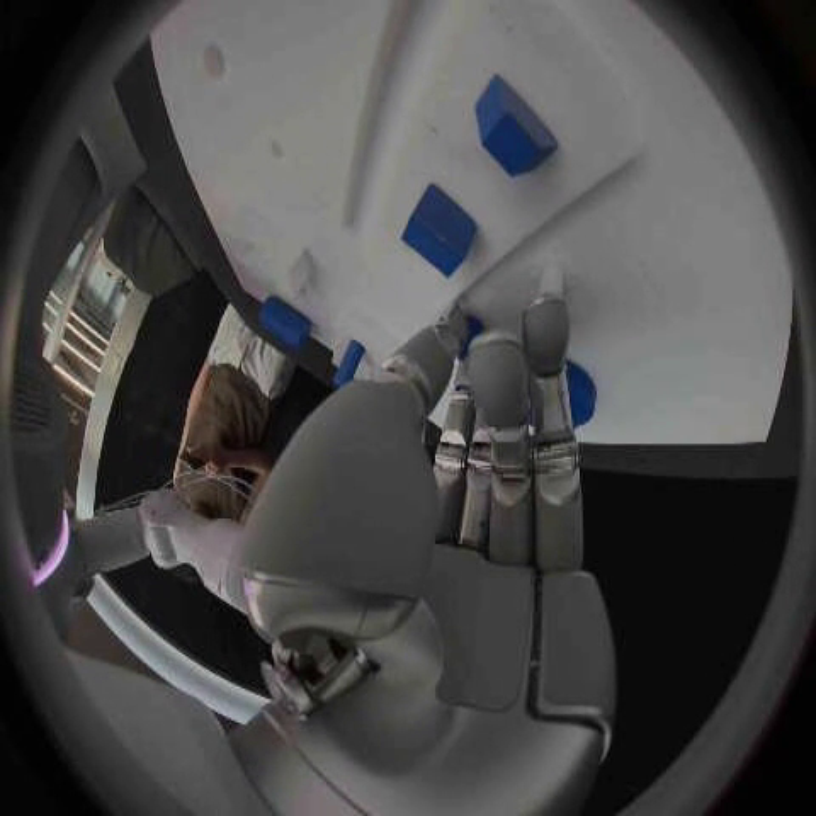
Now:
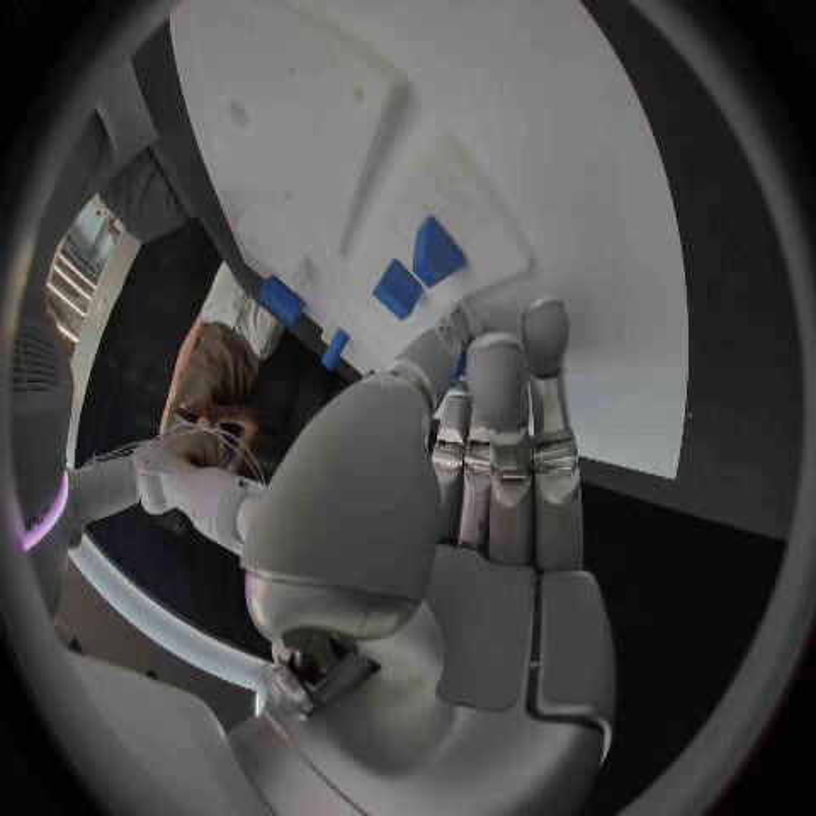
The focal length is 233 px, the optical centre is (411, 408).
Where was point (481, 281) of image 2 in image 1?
[575, 184]
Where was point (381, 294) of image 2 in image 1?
[414, 238]
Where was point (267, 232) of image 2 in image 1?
[257, 225]
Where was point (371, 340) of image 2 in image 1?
[392, 348]
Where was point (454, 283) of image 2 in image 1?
[527, 195]
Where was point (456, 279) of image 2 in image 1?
[532, 185]
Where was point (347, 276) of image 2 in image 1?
[358, 257]
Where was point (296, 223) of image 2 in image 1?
[288, 196]
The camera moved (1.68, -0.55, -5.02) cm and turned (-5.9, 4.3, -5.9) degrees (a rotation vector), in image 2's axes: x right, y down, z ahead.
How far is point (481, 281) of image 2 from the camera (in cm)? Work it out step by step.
Same point in image 1: (575, 184)
Lens distortion: too large to triangulate
Estimated depth ≈ 9.1 cm
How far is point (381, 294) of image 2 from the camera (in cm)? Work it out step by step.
Same point in image 1: (414, 238)
Lens distortion: too large to triangulate
Estimated depth ≈ 11.3 cm
